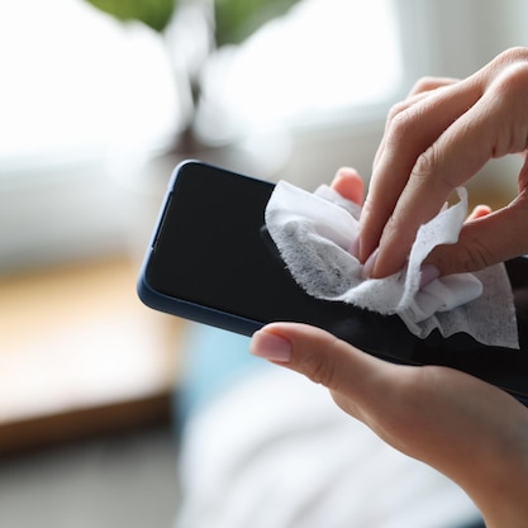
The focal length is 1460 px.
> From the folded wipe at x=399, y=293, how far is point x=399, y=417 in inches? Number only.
2.1
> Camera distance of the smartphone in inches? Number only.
19.7
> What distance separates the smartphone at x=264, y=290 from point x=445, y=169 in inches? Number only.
3.0
